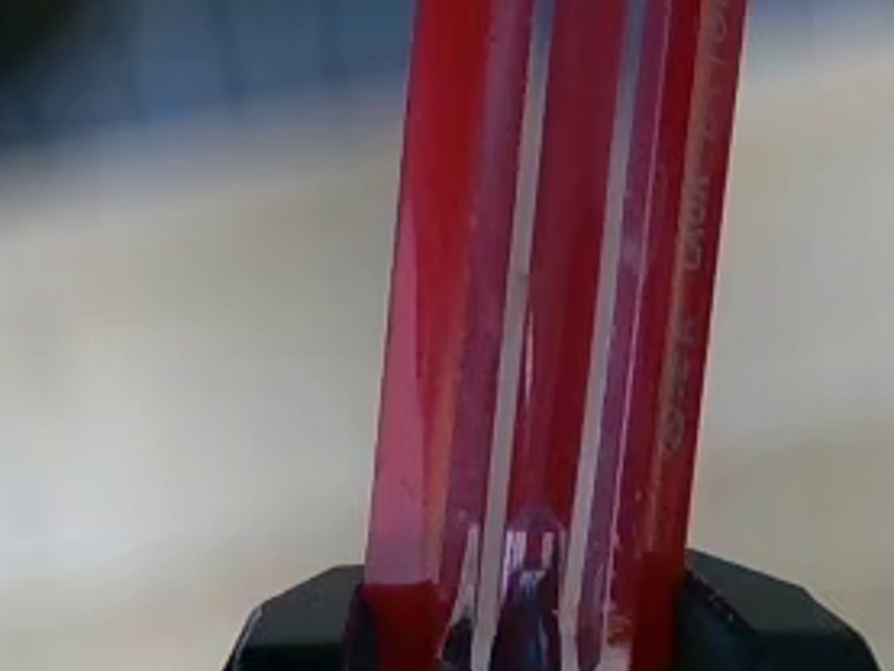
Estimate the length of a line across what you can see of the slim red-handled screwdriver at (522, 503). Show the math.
Real size ≈ 2.2 cm
Endpoints: (376, 487), (684, 521)
Apparent size = √((684 − 376)² + (521 − 487)²) = 310 px
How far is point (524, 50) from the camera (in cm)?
8.4
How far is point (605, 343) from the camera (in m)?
0.09
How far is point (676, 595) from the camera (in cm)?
9.2
